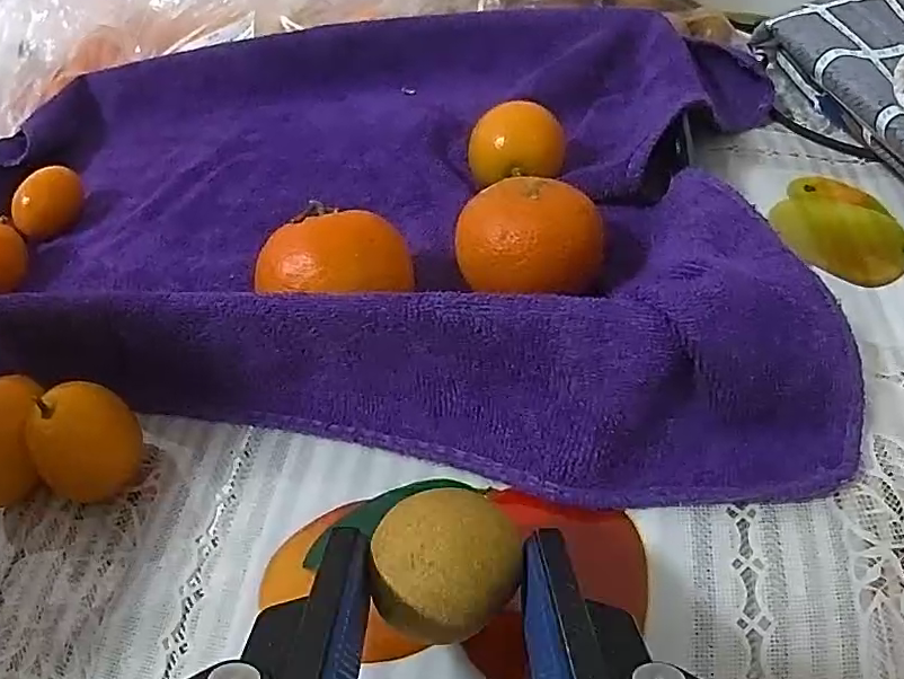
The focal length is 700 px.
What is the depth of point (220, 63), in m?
0.327
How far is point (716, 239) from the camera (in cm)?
14.7
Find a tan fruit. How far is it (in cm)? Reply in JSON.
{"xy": [446, 578], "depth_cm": 10.4}
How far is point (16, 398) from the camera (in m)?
0.169
